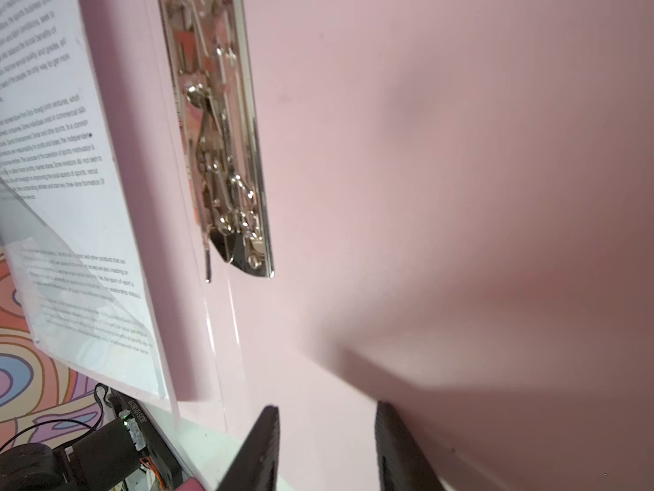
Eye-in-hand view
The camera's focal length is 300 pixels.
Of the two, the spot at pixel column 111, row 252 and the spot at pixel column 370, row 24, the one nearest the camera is the spot at pixel column 370, row 24.
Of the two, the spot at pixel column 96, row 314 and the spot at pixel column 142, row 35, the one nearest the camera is the spot at pixel column 142, row 35.
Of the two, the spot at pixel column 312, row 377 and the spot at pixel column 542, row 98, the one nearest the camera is the spot at pixel column 542, row 98.
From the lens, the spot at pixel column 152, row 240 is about 14 centimeters away.
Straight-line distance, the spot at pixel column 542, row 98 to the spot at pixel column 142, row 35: 13 centimeters.
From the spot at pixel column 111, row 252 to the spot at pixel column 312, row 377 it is 12 centimeters.
